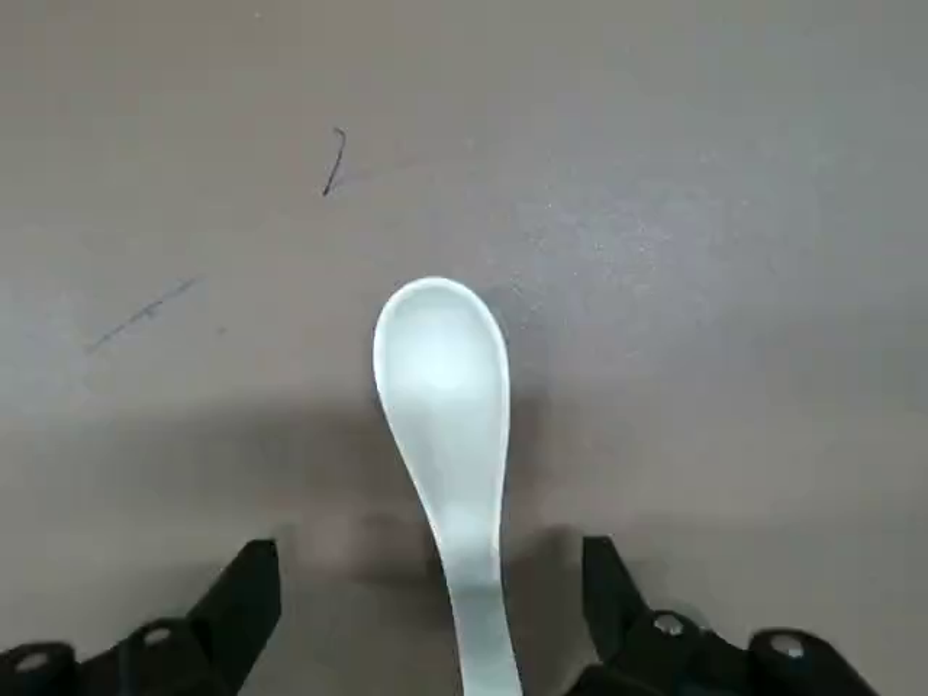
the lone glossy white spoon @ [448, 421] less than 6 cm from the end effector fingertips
Yes

